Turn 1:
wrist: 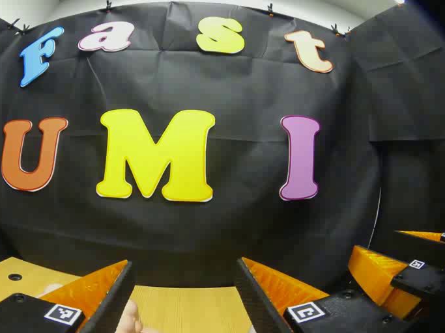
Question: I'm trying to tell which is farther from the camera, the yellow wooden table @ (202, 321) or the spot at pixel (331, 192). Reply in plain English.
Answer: The spot at pixel (331, 192) sits farther back.

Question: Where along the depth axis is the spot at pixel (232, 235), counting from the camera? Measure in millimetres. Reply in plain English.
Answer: That's 510 mm.

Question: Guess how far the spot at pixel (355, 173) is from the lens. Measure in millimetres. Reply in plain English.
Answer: The spot at pixel (355, 173) sits about 597 mm away.

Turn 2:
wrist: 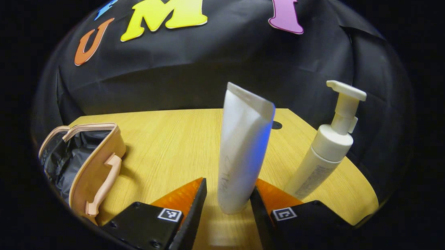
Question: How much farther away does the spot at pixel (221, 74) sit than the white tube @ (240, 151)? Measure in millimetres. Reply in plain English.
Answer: About 299 mm further away.

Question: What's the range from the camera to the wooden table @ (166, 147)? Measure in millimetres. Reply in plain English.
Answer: That's 253 mm.

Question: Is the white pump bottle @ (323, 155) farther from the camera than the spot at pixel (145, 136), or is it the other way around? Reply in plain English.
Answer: Probably the spot at pixel (145, 136).

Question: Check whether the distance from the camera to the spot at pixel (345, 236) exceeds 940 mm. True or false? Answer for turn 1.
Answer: False.

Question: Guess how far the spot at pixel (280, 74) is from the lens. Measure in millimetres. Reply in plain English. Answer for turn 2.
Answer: Its depth is about 377 mm.

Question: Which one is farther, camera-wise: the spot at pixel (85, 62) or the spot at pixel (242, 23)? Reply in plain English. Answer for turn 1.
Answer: The spot at pixel (242, 23) is farther.

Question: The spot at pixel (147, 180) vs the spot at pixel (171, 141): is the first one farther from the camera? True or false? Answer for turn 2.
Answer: False.

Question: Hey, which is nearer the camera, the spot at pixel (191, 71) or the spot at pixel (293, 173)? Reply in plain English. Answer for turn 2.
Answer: The spot at pixel (293, 173).

